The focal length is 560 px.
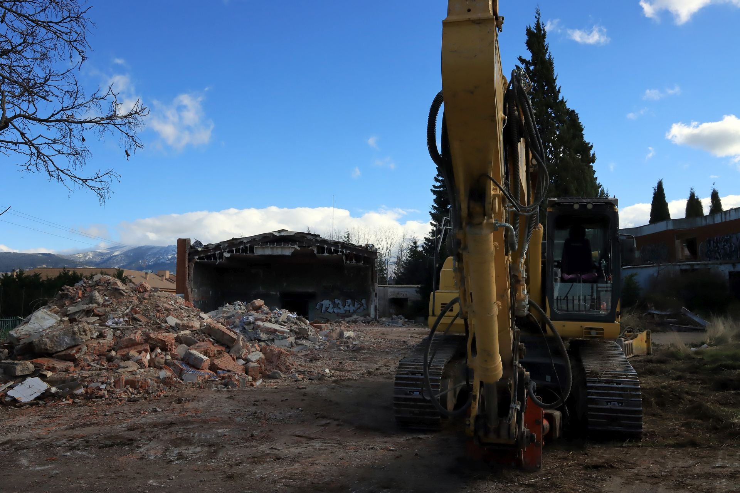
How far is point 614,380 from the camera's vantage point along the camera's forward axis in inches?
235

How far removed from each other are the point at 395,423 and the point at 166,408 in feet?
11.7

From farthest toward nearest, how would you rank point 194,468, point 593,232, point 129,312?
point 129,312 → point 593,232 → point 194,468

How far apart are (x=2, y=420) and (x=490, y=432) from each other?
23.1 ft

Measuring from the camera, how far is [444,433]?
6445 mm

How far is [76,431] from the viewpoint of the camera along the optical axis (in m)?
6.99

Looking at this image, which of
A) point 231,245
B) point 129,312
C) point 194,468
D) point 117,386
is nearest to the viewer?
point 194,468

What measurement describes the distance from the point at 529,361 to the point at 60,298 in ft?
36.1

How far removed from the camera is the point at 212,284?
27.4 metres

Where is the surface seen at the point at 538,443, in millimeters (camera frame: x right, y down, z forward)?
(1424, 1665, 4719)

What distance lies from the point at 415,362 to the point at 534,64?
30.5 meters

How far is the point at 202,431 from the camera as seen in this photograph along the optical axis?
668cm

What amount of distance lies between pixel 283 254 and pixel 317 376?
49.5 feet

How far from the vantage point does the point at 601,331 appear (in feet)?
20.6

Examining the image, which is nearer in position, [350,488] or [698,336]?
[350,488]

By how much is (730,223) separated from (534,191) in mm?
30896

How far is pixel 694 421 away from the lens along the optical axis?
696 cm

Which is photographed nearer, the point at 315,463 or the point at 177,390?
the point at 315,463

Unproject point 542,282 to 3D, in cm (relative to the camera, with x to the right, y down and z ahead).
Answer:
(209, 44, 673)

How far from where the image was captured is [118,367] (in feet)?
32.4

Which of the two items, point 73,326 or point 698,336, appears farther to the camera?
point 698,336

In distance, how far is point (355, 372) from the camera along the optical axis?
11734 mm

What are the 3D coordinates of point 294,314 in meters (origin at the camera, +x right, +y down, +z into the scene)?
(-2.47, 2.20, 18.16)
